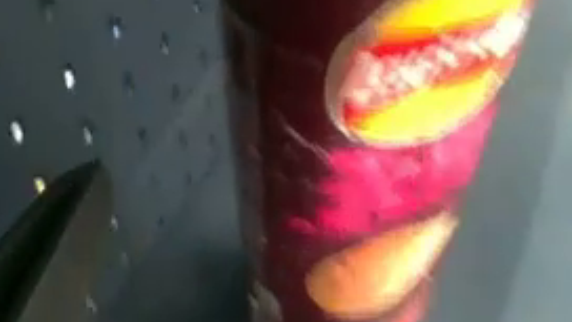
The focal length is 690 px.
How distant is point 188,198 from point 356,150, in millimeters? Just about 185 mm.
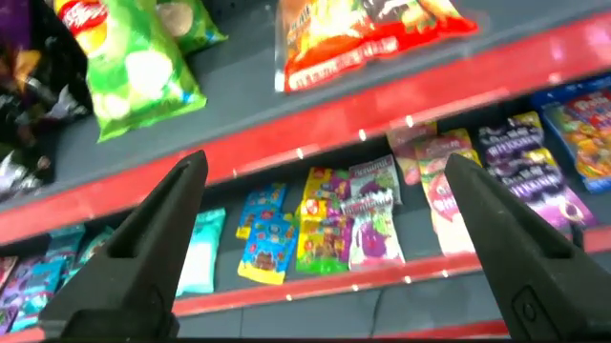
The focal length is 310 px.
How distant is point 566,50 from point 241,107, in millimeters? Just about 278 mm.
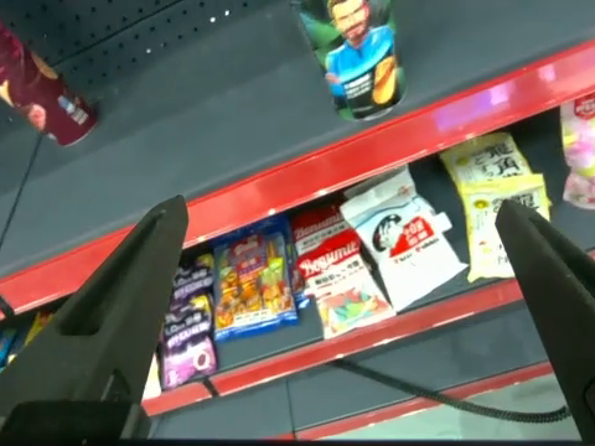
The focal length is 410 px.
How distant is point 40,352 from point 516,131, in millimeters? Just about 839 mm.
